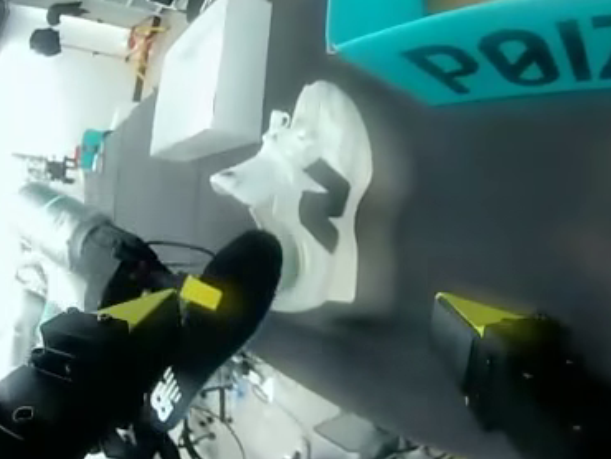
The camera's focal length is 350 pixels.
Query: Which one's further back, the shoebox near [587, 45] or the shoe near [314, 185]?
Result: the shoe
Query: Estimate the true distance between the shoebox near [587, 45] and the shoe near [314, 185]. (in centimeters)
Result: ~30.5 cm
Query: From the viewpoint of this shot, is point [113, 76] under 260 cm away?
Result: no
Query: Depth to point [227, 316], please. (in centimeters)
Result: ~34.5 cm
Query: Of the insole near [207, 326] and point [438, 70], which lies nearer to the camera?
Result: point [438, 70]
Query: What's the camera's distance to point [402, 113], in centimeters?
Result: ~37.3 cm
